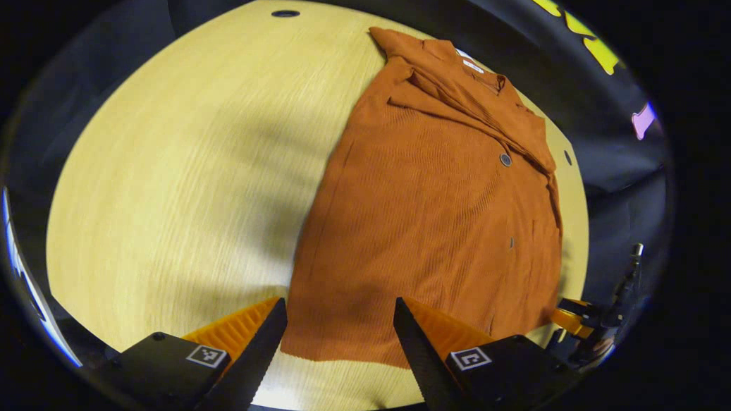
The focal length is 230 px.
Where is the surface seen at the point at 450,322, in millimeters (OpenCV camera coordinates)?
(51, 76, 108)

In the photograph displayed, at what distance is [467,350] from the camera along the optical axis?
0.071 m

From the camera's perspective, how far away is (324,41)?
8.69 inches

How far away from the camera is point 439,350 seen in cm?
8.0

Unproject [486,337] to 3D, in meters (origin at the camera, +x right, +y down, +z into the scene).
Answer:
(0.066, 0.077, 0.087)

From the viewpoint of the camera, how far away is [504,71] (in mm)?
391

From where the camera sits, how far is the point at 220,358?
0.179 feet

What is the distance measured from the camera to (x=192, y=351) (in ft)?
0.171

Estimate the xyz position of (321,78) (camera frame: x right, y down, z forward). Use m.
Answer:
(-0.043, -0.153, 0.200)

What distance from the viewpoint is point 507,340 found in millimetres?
72

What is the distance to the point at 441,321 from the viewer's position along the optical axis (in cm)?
10.9

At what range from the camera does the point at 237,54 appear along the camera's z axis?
180mm
